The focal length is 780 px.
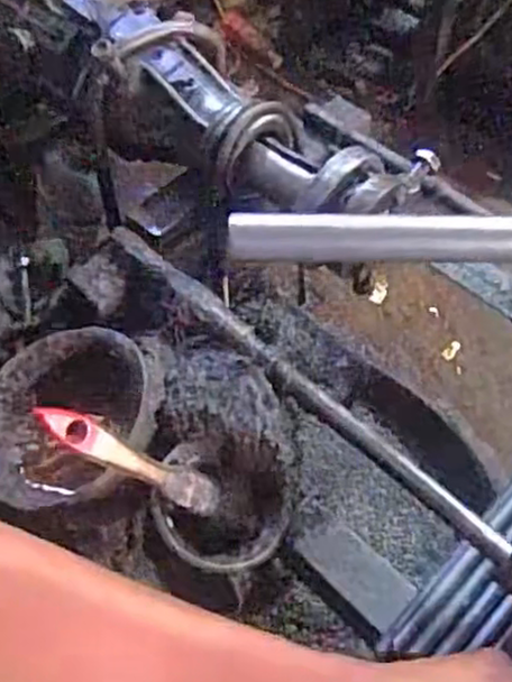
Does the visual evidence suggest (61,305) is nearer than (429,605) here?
No

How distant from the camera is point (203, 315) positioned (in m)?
0.526

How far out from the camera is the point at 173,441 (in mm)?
510

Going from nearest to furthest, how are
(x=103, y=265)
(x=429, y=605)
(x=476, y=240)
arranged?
(x=476, y=240) → (x=429, y=605) → (x=103, y=265)

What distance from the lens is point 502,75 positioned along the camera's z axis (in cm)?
149.2

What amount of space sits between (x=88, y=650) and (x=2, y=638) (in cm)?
3.8

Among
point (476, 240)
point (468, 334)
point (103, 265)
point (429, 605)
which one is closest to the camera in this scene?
point (476, 240)

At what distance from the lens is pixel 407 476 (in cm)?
46.9

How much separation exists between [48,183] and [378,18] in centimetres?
130.9

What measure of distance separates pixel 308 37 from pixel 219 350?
1.522m

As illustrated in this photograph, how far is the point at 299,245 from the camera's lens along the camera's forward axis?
299 mm

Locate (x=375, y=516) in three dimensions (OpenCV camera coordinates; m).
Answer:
(0.079, 0.117, 0.528)

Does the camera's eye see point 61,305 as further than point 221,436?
Yes

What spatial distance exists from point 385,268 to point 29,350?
100.8 cm

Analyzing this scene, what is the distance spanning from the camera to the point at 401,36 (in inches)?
70.36

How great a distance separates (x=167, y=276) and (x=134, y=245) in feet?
0.158

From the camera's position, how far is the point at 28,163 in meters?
0.749

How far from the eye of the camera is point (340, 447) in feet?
1.772

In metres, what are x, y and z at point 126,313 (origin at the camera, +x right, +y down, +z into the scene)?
(-0.091, -0.019, 0.545)

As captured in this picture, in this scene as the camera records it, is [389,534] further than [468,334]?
No

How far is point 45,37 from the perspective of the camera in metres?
0.605

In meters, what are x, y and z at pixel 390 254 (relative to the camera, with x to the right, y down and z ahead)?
(0.052, -0.034, 0.304)

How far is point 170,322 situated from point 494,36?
3.886ft
